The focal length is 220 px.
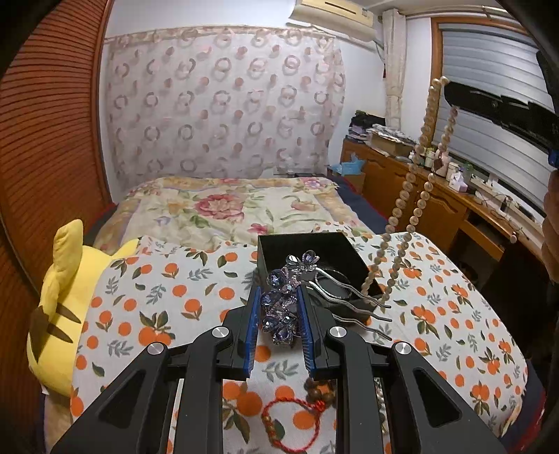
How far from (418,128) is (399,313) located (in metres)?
2.07

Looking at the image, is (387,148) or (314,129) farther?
(314,129)

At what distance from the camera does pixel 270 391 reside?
0.567 ft

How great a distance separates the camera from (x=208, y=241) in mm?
796

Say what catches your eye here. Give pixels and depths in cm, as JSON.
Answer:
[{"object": "hairpin", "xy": [283, 307], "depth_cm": 12.3}, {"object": "bed", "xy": [157, 279], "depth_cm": 27.4}, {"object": "box", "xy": [307, 244], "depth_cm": 31.0}]

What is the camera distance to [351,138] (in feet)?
6.69

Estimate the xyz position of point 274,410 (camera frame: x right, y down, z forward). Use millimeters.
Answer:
(-4, 164, 156)

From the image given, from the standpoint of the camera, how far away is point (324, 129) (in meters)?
1.95

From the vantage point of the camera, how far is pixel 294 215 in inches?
41.29

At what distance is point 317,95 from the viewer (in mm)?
1727

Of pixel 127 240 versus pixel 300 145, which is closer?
pixel 127 240

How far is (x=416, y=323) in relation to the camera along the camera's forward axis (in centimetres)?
24.7

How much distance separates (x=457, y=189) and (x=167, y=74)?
2.44 metres

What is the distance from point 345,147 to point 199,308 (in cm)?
228.4

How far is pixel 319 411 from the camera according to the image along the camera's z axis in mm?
156

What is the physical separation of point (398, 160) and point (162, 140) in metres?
2.06

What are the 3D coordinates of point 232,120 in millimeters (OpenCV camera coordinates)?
(-428, -1067, 1713)
